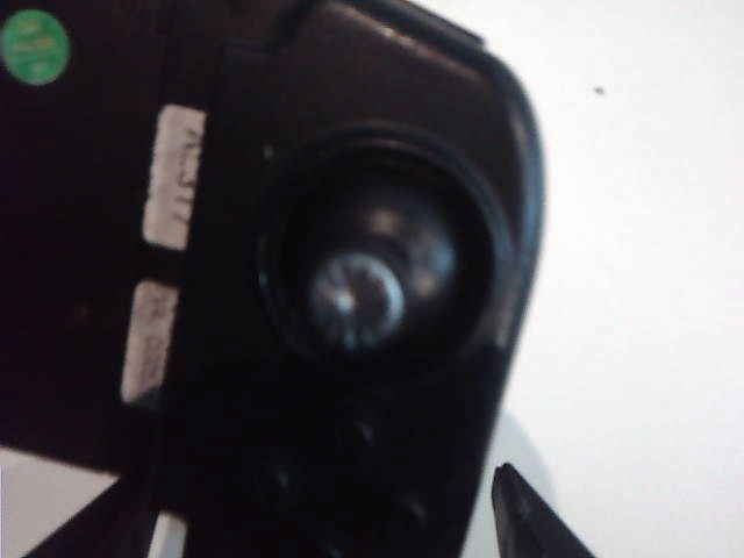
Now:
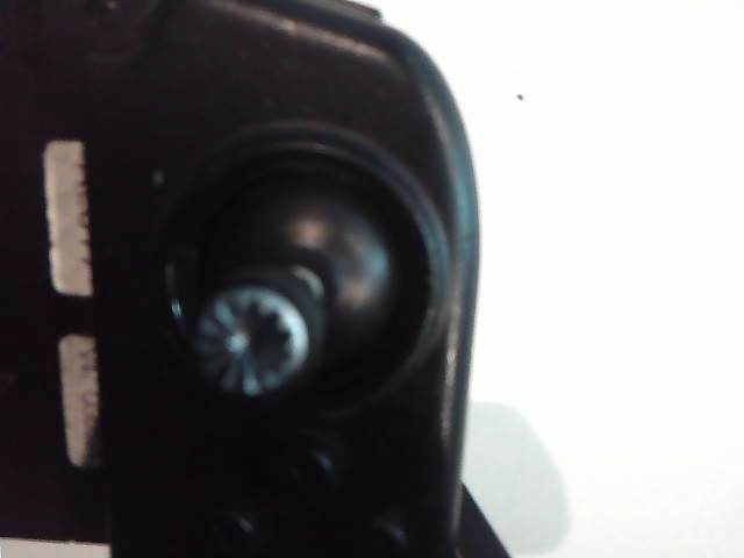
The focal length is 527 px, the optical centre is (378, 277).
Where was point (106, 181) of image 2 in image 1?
[217, 150]
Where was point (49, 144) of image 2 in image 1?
[166, 107]
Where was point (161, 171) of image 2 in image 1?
[271, 147]
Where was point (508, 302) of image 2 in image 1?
[554, 296]
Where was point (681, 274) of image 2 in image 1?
[722, 281]
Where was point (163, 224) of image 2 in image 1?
[266, 192]
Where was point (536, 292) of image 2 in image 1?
[582, 288]
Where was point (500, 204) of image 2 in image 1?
[555, 201]
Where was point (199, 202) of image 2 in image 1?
[300, 175]
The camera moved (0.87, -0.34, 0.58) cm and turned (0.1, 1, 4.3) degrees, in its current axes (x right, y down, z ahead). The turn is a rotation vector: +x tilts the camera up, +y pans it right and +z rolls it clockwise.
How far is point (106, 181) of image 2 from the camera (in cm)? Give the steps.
In image 1: (217, 150)
Lens distortion: small
Corrected for the turn = (217, 150) rotated by (-0.1, -1, -4.3) degrees = (198, 163)
Shift in x = 198 − 106 = 92 px
Pixels from centre = 198 − 378 = -180 px
Depth = (focal length × move right − pixels from centre × move ahead) ÷ shift = (527 × 0.87 − (-180) × 0.58) ÷ 92 = (458.49 − (-104.4)) ÷ 92 = 562.89 ÷ 92 = 6.1 cm
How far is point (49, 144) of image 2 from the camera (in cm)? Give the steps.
In image 1: (166, 107)
Lens distortion: small
Corrected for the turn = (166, 107) rotated by (-0.1, -1, -4.3) degrees = (143, 124)
Shift in x = 143 − 49 = 94 px
Pixels from centre = 143 − 378 = -235 px
Depth = (focal length × move right − pixels from centre × move ahead) ÷ shift = (527 × 0.87 − (-235) × 0.58) ÷ 94 = (458.49 − (-136.3)) ÷ 94 = 594.79 ÷ 94 = 6.3 cm
